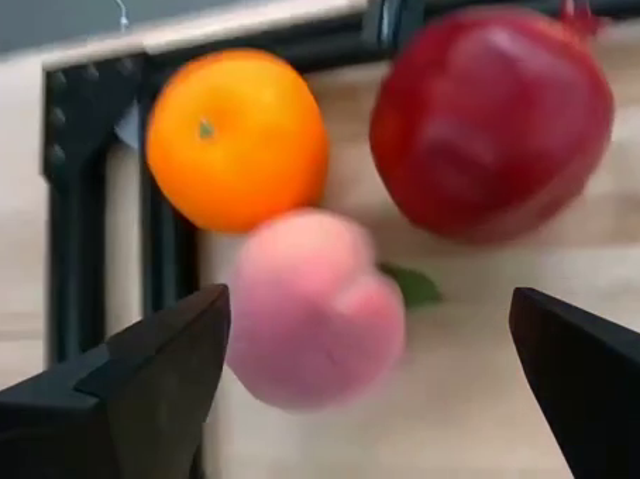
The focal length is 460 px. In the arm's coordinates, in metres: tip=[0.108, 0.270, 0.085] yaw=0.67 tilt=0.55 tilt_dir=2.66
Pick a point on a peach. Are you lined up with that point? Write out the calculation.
Peach: pixel (312, 307)
Where the gripper would land: (413, 303)
Error right in the image: about -0.026 m
Error up in the image: about -0.001 m
Image right, in the arm's axes = (cos(yaw), sin(yaw)) = (cos(0.67), sin(0.67)) = (0.784, 0.621)
Image up, in the arm's axes = (-sin(yaw), cos(yaw)) = (-0.621, 0.784)
Move = error right * image right + error up * image up = -0.026 * (0.784, 0.621) + (-0.001) * (-0.621, 0.784) = (-0.020, -0.017) m
Goal = tip + move = (0.108, 0.270) + (-0.020, -0.017) = (0.088, 0.253) m
Length of the move = sqrt((-0.020)^2 + (-0.017)^2) = 0.026 m
Lined up (within 0.02 m)? 0.026 >= 0.02, so no
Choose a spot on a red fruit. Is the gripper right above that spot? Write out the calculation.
Red fruit: pixel (491, 121)
Where the gripper would land: (413, 303)
Error right in the image: about 0.030 m
Error up in the image: about 0.055 m
Image right, in the arm's axes = (cos(yaw), sin(yaw)) = (cos(0.67), sin(0.67)) = (0.784, 0.621)
Image up, in the arm's axes = (-sin(yaw), cos(yaw)) = (-0.621, 0.784)
Move = error right * image right + error up * image up = 0.030 * (0.784, 0.621) + 0.055 * (-0.621, 0.784) = (-0.011, 0.062) m
Goal = tip + move = (0.108, 0.270) + (-0.011, 0.062) = (0.097, 0.332) m
Length of the move = sqrt((-0.011)^2 + 0.062^2) = 0.063 m
Lined up (within 0.02 m)? 0.063 >= 0.02, so no
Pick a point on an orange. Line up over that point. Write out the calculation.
Orange: pixel (237, 138)
Where the gripper would land: (413, 303)
Error right in the image: about -0.058 m
Error up in the image: about 0.060 m
Image right, in the arm's axes = (cos(yaw), sin(yaw)) = (cos(0.67), sin(0.67)) = (0.784, 0.621)
Image up, in the arm's axes = (-sin(yaw), cos(yaw)) = (-0.621, 0.784)
Move = error right * image right + error up * image up = -0.058 * (0.784, 0.621) + 0.060 * (-0.621, 0.784) = (-0.083, 0.011) m
Goal = tip + move = (0.108, 0.270) + (-0.083, 0.011) = (0.025, 0.281) m
Length of the move = sqrt((-0.083)^2 + 0.011^2) = 0.084 m
Lined up before the move (within 0.02 m)? 0.084 >= 0.02, so no
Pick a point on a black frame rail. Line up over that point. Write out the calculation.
Black frame rail: pixel (82, 213)
Where the gripper would land: (413, 303)
Error right in the image: about -0.161 m
Error up in the image: about 0.045 m
Image right, in the arm's axes = (cos(yaw), sin(yaw)) = (cos(0.67), sin(0.67)) = (0.784, 0.621)
Image up, in the arm's axes = (-sin(yaw), cos(yaw)) = (-0.621, 0.784)
Move = error right * image right + error up * image up = -0.161 * (0.784, 0.621) + 0.045 * (-0.621, 0.784) = (-0.154, -0.065) m
Goal = tip + move = (0.108, 0.270) + (-0.154, -0.065) = (-0.046, 0.205) m
Length of the move = sqrt((-0.154)^2 + (-0.065)^2) = 0.167 m
Lined up before the move (within 0.02 m)? 0.167 >= 0.02, so no
